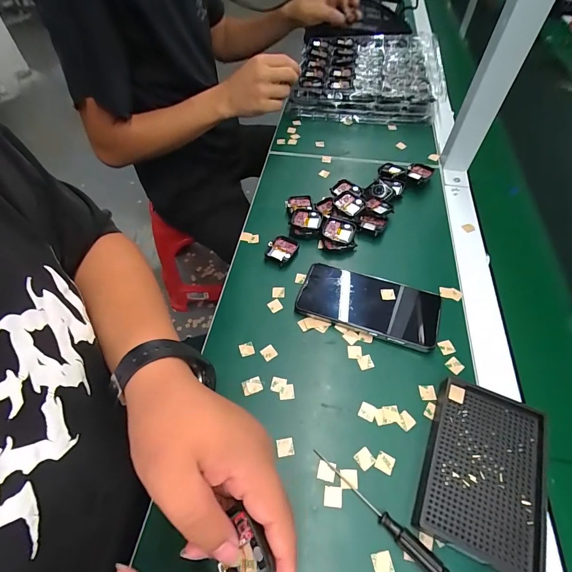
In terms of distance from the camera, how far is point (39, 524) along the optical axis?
0.690 ft

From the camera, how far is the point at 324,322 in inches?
15.48

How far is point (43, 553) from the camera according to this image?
0.211m

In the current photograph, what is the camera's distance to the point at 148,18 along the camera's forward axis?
1.788ft

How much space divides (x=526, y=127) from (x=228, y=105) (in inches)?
46.42

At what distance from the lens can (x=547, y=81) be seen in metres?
1.034

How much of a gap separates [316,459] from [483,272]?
1.161 feet

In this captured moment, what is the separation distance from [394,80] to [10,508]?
2.595ft

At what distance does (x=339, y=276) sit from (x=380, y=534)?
0.263 metres

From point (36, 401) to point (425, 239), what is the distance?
524mm

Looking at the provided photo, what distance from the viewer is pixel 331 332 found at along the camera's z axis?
1.284 ft

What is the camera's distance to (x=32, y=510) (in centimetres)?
20.7

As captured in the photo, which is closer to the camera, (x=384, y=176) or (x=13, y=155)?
(x=13, y=155)

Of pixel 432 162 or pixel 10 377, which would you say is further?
pixel 432 162

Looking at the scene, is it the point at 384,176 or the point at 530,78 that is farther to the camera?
the point at 530,78

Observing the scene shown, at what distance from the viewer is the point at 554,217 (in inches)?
59.95

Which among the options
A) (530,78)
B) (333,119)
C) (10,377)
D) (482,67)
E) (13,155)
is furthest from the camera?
(530,78)

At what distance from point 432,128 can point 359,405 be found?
22.18 inches

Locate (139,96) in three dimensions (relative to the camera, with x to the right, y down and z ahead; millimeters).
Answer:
(-284, -369, 645)

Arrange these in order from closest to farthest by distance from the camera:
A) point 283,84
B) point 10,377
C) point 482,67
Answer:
point 10,377 < point 482,67 < point 283,84

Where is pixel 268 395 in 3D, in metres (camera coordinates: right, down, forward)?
(-0.019, 0.115, 0.348)

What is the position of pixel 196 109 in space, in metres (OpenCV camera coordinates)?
(-0.162, -0.316, 0.596)

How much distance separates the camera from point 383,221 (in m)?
0.483
